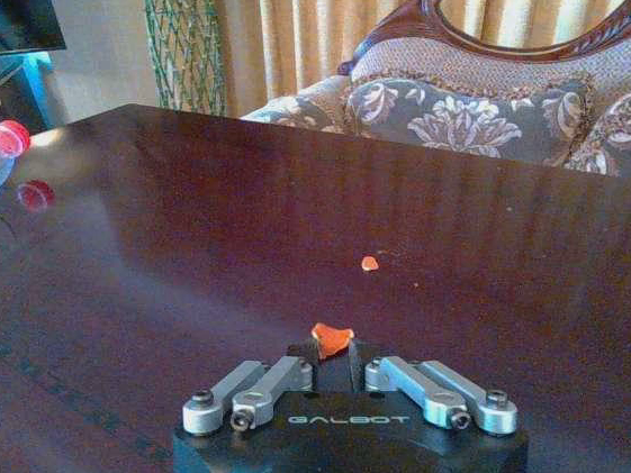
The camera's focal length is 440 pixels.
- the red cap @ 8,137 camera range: 41 cm
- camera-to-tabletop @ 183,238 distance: 33 cm
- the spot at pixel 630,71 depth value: 122 cm
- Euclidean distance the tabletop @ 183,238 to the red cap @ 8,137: 23 cm
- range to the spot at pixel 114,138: 53 cm
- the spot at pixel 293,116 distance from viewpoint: 132 cm
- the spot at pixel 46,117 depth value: 228 cm
